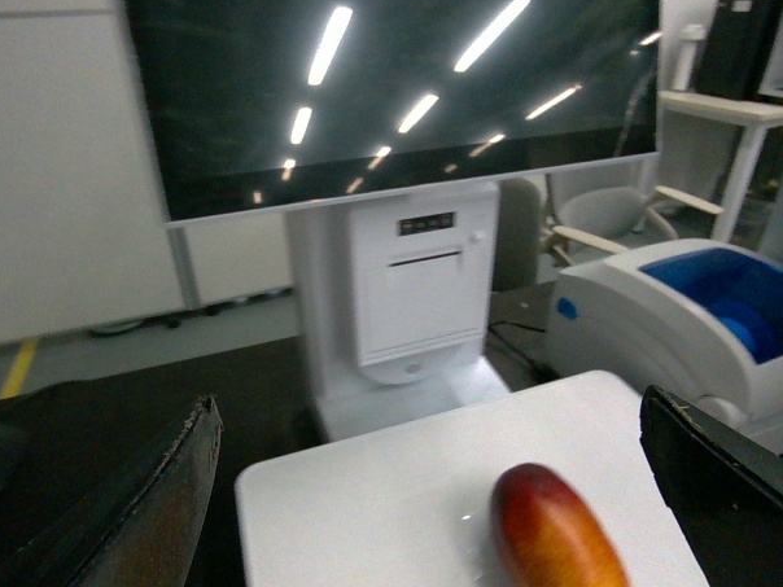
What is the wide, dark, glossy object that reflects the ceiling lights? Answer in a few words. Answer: A large display screen
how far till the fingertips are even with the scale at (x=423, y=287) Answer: Looks like 31.0 cm.
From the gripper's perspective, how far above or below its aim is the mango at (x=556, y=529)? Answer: Nudge it 20.5 cm down.
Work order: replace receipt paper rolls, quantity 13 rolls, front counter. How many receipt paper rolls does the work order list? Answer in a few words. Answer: 13 rolls
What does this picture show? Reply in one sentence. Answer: A red and orange mango-like fruit lies on a white surface between two dark gripper fingers, with a white machine with a large dark screen, a white and blue device and some chairs behind it.
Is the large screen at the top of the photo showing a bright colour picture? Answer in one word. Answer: No
